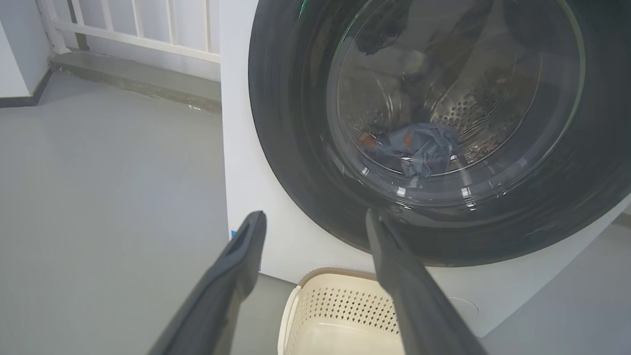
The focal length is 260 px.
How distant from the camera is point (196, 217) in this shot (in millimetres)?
670

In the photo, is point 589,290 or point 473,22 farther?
point 589,290

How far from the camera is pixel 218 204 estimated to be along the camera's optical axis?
2.302 ft

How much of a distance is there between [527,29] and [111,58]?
1.49m

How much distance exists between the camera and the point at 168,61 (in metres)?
1.09

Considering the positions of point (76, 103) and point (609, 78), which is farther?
point (76, 103)

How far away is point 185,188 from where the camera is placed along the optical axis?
0.73 meters

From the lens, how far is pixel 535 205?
0.980ft

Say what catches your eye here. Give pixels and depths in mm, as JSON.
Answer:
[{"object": "washing machine door", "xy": [292, 145], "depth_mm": 339}, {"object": "clothes", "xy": [418, 147], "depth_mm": 417}]

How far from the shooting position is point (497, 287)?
0.42 metres

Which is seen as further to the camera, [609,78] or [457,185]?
[457,185]

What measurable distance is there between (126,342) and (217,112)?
2.670ft

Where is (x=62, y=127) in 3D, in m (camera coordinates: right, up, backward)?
(-0.852, 0.169, -0.851)

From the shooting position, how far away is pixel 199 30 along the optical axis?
96.5 cm

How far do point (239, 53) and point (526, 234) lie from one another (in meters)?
0.42

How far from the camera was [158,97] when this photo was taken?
1.07 meters

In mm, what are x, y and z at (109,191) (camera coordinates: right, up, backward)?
(-545, -37, -686)

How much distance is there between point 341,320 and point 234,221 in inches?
11.32
